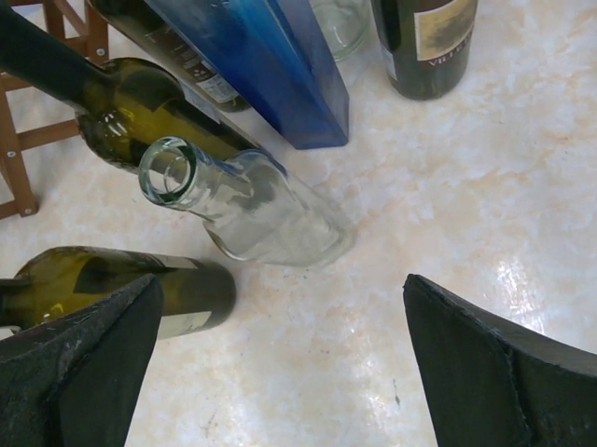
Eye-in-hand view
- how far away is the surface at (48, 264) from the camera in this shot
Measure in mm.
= 245
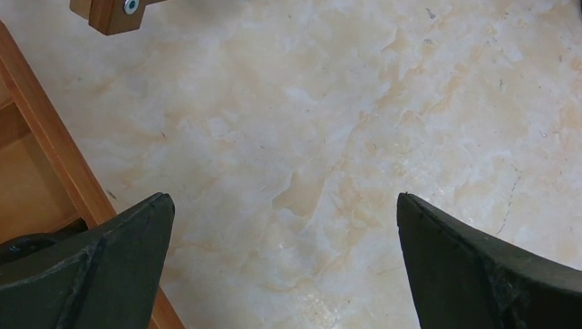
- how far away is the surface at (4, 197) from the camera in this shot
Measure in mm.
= 267
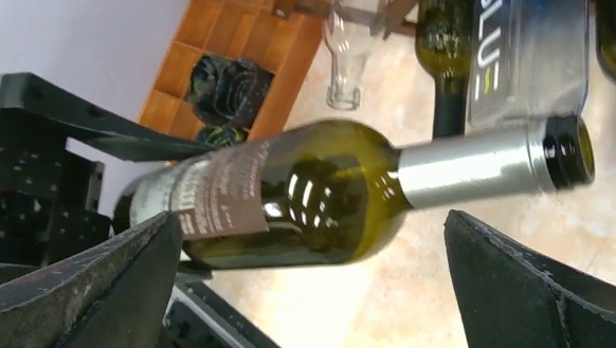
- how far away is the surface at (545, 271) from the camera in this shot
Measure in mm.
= 93
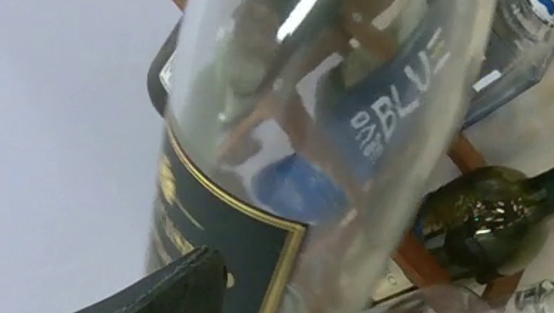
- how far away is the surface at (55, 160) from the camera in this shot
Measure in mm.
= 605
